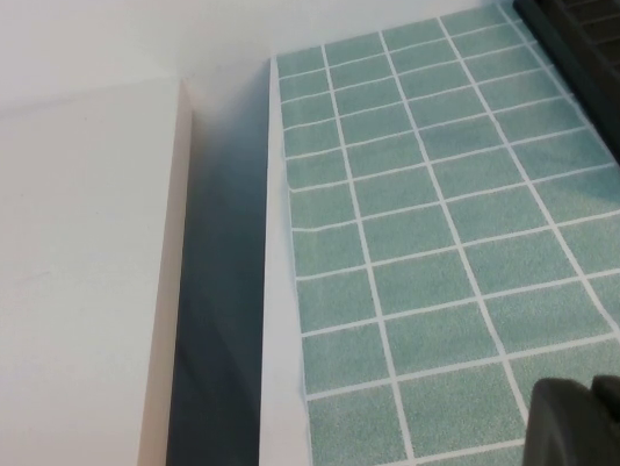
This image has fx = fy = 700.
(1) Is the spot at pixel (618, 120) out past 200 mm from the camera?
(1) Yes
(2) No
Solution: 1
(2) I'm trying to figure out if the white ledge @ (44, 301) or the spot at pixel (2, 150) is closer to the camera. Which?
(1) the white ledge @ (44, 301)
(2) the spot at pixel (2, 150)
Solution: 1
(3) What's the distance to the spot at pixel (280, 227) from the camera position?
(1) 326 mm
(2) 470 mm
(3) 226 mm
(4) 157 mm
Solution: 2
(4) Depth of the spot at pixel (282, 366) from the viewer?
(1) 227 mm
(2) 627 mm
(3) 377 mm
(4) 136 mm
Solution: 3
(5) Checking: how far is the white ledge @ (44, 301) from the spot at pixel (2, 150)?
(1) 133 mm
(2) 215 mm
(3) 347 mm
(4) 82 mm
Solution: 2
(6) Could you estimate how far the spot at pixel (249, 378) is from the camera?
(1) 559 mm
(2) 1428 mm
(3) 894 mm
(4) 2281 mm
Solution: 3
